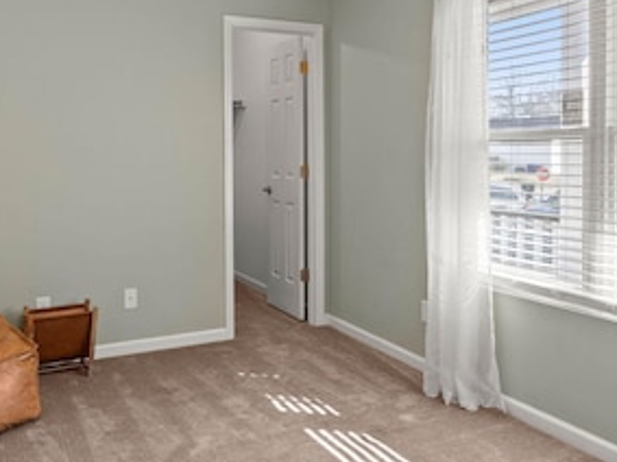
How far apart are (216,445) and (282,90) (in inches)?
118

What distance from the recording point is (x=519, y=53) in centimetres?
313

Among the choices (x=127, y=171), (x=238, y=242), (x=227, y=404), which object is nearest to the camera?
(x=227, y=404)

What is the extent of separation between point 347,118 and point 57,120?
190cm

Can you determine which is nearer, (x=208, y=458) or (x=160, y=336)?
(x=208, y=458)

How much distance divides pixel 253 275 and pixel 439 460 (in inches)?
147

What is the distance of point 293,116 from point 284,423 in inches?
98.7

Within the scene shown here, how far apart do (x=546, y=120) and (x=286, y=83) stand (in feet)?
8.30

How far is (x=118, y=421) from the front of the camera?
3293 mm

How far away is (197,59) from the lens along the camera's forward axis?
4368 mm

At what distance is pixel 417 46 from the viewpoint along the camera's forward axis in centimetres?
385

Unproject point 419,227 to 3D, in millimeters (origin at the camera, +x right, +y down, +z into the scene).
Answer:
(659, -31, 3975)

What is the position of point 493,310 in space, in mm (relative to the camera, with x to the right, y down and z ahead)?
(929, 388, 3398)

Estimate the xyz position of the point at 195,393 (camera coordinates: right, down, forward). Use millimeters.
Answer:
(-613, 862, 3674)

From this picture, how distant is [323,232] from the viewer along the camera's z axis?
16.2 feet

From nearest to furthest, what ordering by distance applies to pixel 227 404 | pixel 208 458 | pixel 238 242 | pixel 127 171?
pixel 208 458 → pixel 227 404 → pixel 127 171 → pixel 238 242

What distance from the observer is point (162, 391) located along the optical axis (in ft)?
12.1

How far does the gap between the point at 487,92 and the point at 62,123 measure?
252 cm

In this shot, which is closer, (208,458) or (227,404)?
(208,458)

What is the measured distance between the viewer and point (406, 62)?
3.96 meters

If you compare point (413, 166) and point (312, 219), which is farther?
point (312, 219)

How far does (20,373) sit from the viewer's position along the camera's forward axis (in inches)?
122

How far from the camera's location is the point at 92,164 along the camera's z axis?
4.15 m
